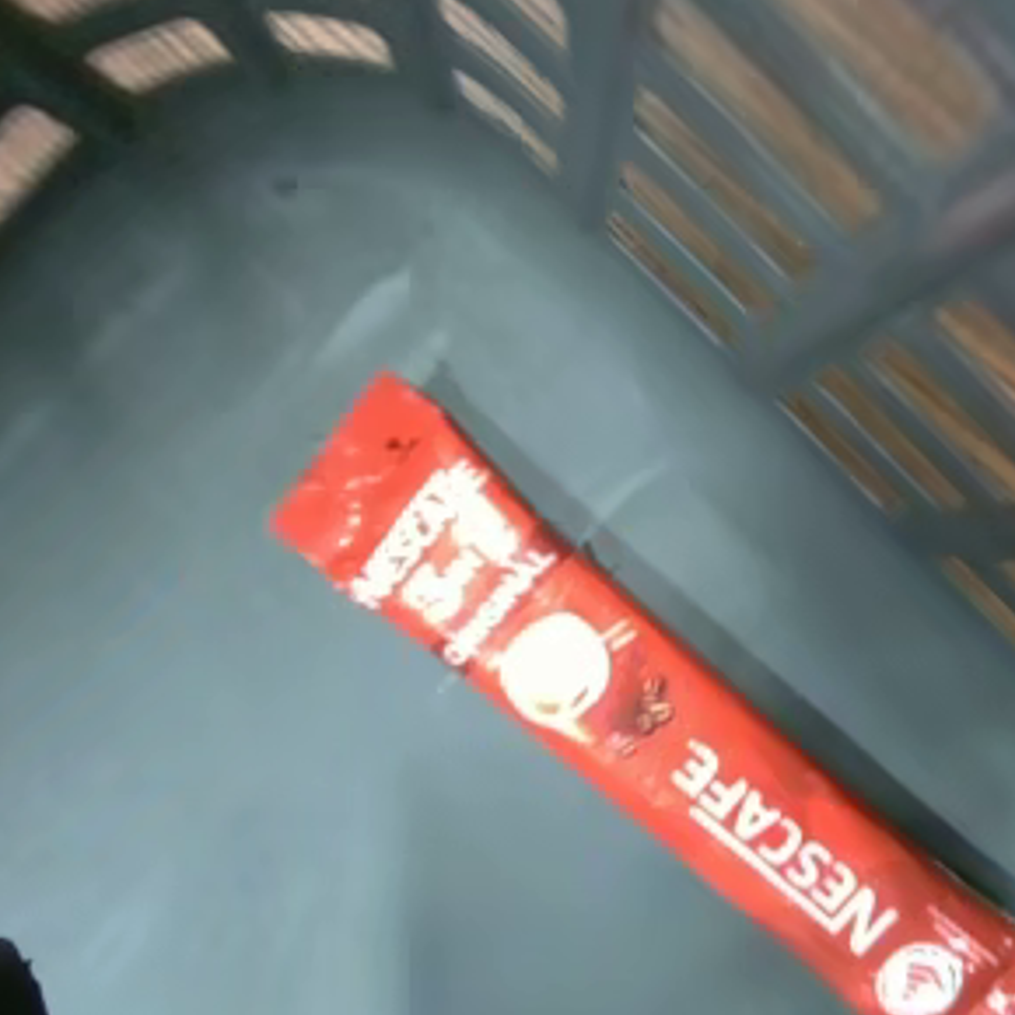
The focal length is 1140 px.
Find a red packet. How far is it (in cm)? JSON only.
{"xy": [404, 512], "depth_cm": 18.7}
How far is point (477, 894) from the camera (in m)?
0.200
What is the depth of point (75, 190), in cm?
17.7
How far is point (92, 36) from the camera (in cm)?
16.6
